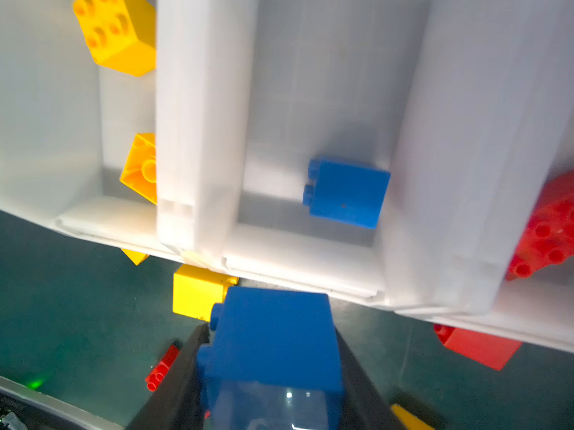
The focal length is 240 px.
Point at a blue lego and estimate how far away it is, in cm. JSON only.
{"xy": [344, 191], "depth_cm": 14.0}
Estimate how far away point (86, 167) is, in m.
0.181
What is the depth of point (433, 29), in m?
0.136
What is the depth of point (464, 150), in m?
0.102
